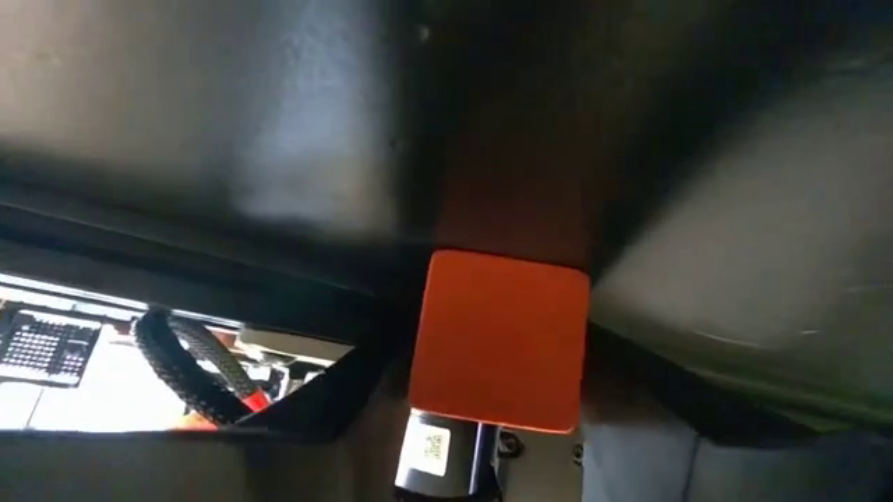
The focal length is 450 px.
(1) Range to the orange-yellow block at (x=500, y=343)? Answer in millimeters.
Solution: 80 mm
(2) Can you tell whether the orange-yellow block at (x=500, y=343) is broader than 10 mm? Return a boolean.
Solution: true
